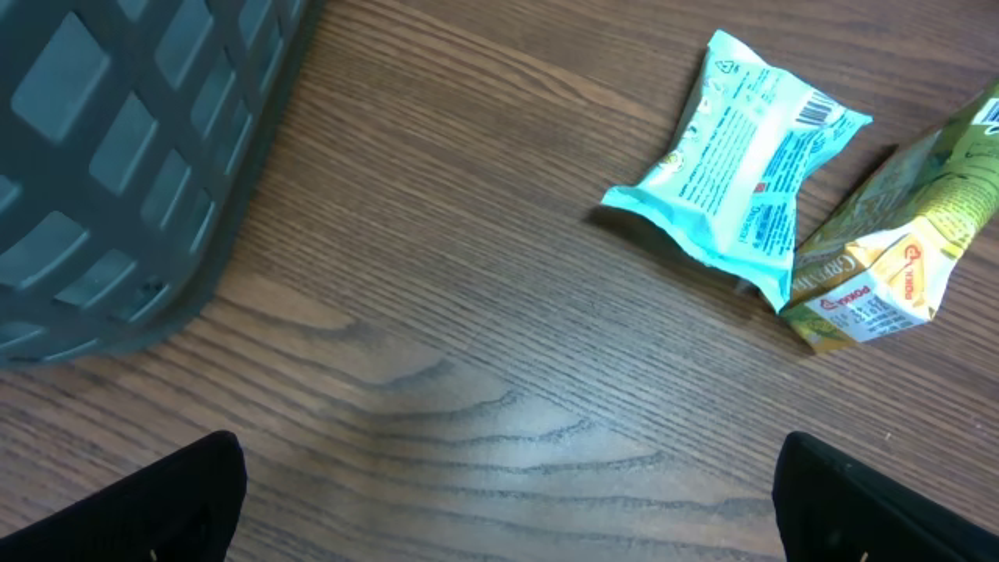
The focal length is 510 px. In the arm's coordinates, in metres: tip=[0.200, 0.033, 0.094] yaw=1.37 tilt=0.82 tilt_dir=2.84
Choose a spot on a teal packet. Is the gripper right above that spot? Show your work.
Teal packet: at (765, 127)
Where the gripper would land: (468, 466)
Error right in the picture ≈ 0.130 m
Error up in the picture ≈ 0.146 m
Picture right, in the arm's axes = (cos(yaw), sin(yaw)) = (cos(1.37), sin(1.37)) = (0.199, 0.980)
Picture up, in the arm's axes = (-sin(yaw), cos(yaw)) = (-0.980, 0.199)
Move = error right × picture right + error up × picture up = 0.130 × (0.199, 0.980) + 0.146 × (-0.980, 0.199) = (-0.117, 0.156) m
Target = tip + move = (0.200, 0.033) + (-0.117, 0.156) = (0.083, 0.189) m
Distance to move = √((-0.117)² + 0.156²) = 0.195 m
Lined up (within 0.02 m)? 0.195 ≥ 0.02, so no
